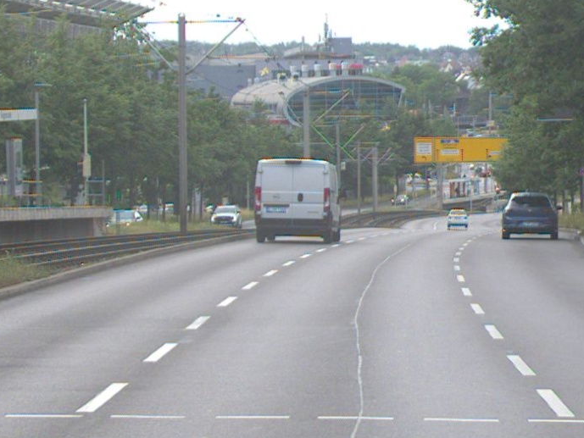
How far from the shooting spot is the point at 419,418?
19288 millimetres

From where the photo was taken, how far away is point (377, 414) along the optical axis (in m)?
19.7

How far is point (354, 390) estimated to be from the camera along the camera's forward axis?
71.9ft

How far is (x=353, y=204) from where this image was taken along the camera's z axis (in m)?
76.5

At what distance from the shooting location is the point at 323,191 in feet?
251

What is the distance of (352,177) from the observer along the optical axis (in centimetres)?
7641

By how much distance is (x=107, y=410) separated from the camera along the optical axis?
19918 millimetres

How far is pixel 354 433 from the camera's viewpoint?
18.2 metres
